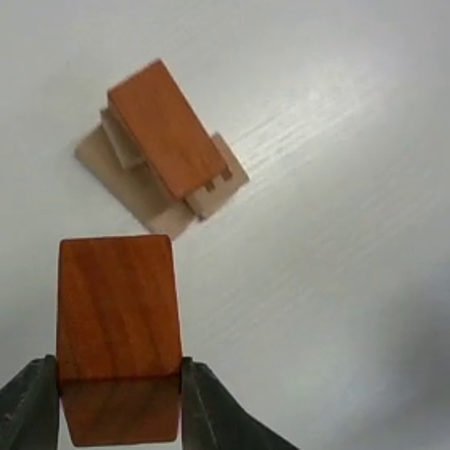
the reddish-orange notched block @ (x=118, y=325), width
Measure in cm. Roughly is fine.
It measures about 3cm.

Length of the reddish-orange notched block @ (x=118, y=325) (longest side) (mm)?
Roughly 53mm at its longest.

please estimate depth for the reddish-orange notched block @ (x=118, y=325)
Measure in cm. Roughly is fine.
15cm.

